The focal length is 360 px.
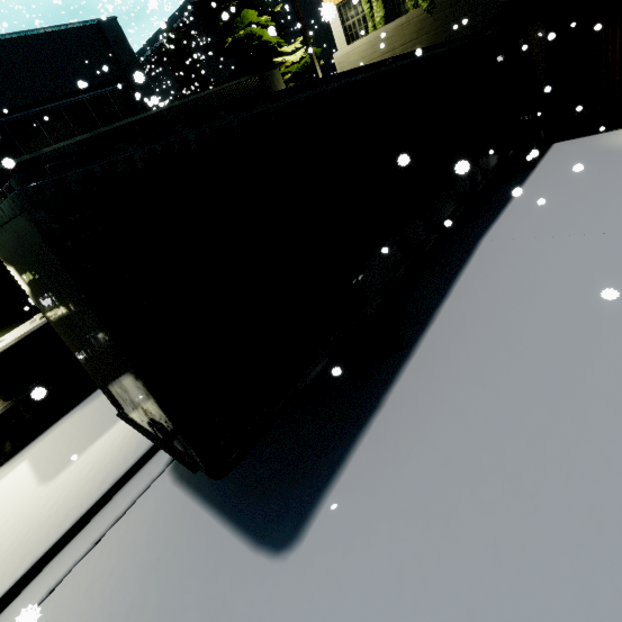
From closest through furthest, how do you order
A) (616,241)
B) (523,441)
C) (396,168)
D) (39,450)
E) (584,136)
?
(523,441) < (396,168) < (616,241) < (39,450) < (584,136)

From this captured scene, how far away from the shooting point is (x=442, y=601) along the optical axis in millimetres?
3217

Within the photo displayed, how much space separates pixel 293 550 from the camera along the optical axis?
4.01m

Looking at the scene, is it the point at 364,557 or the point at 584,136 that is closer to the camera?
the point at 364,557

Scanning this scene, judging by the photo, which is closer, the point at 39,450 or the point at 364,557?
the point at 364,557

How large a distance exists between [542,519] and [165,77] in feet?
177

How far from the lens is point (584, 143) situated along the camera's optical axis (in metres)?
11.6

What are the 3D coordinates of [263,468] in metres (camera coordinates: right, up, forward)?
(-0.67, -2.18, 5.05)

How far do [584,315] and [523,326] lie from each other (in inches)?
29.8

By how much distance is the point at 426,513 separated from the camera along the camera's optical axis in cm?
383

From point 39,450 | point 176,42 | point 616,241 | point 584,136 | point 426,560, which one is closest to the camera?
point 426,560

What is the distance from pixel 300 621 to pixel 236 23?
17.9 m

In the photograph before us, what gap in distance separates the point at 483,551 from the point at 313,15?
37233mm

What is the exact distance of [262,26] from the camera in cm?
1550

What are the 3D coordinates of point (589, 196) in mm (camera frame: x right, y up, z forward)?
(6126, 2538, 8035)

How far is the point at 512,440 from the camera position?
4108mm

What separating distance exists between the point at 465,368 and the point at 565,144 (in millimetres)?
11516

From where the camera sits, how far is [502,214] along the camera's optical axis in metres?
8.76

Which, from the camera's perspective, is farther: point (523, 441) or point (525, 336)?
point (525, 336)

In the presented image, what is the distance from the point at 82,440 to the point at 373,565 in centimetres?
592

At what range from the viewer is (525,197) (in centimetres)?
921

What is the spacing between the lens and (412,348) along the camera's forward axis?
233 inches

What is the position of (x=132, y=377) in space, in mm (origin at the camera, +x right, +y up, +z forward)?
(-1529, -562, 3043)
